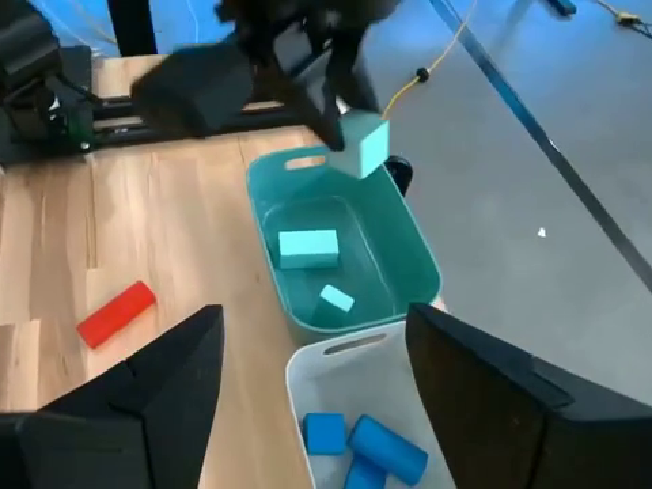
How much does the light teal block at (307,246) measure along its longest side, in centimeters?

The estimate for the length of the light teal block at (307,246) is 5.9 cm.

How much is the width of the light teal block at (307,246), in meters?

From the image, the width of the light teal block at (307,246) is estimated at 0.037 m.

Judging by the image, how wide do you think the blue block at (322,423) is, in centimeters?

The estimated width of the blue block at (322,423) is 3.5 cm.

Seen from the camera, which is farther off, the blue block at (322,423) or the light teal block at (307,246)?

Ranking the blue block at (322,423) and the light teal block at (307,246) by depth, the farther comes out as the light teal block.

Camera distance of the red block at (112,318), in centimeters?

From where the picture was taken, the red block at (112,318) is about 42.1 cm away.

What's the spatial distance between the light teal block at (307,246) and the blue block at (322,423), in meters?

The segment joining the light teal block at (307,246) and the blue block at (322,423) has a length of 0.171 m.

